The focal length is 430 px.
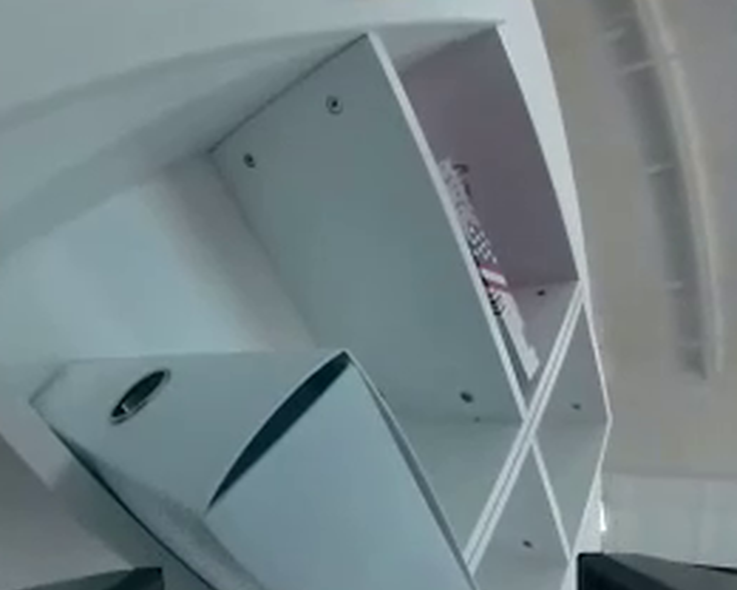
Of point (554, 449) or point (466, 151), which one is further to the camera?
point (554, 449)

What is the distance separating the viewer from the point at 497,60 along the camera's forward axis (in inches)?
21.75

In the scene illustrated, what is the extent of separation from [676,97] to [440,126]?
3876 mm

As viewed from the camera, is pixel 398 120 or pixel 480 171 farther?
pixel 480 171

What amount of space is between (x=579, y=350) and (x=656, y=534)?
6019 millimetres

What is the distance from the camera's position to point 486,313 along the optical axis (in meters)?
0.389

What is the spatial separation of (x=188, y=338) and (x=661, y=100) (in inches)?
171.22

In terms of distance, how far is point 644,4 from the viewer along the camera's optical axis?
2.969m

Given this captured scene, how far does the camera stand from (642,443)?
4.762 metres

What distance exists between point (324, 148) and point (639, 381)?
18.021 feet

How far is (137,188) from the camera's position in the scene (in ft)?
1.309

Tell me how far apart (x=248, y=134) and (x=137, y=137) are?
17.1 centimetres

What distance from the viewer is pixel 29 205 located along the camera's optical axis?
236 mm

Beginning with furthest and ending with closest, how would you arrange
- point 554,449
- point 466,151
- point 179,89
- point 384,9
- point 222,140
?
point 554,449 → point 466,151 → point 222,140 → point 384,9 → point 179,89

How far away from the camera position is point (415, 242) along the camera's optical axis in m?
0.388

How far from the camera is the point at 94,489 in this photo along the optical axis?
13.9cm

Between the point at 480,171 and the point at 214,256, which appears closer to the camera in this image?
the point at 214,256

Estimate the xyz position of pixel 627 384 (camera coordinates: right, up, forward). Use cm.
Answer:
(318.1, -101.2, 469.1)

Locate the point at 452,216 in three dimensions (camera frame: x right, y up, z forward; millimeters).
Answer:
(70, 67, 362)

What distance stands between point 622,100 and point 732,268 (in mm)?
1893

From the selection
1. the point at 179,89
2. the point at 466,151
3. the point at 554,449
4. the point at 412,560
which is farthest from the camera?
the point at 554,449

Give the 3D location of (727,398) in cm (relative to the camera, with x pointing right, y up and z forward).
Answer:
(401.8, -101.6, 386.7)

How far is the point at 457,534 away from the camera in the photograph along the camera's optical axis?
0.336 m
